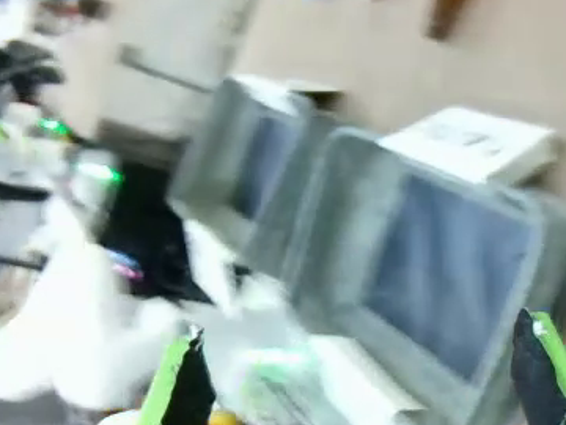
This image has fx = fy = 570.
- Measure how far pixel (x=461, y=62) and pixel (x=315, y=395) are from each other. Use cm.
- 53.9 centimeters
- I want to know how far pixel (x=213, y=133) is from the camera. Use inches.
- 35.1 inches
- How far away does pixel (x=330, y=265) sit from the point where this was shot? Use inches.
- 25.6 inches
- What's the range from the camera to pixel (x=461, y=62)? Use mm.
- 600 millimeters
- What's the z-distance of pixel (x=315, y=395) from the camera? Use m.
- 0.852 meters
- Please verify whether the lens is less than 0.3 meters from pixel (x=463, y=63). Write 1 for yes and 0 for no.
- 0
